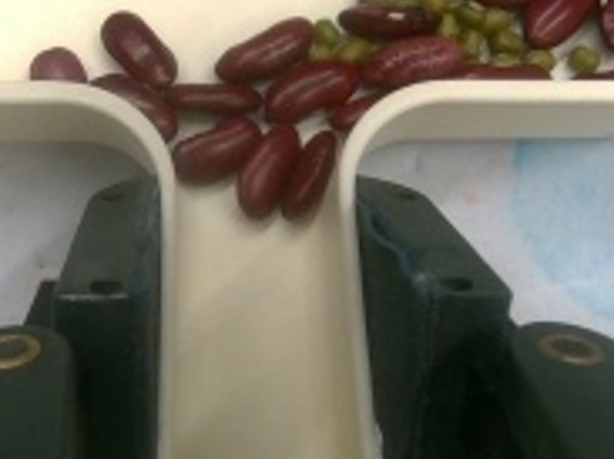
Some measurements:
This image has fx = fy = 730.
What depth would a depth sensor at the camera report for the spot at (384, 175)? (in mm) Just the number. 113
how about the kidney beans at (310, 92), is it farther than 56 mm from the camera Yes.
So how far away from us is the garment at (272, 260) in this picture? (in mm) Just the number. Not in the image.
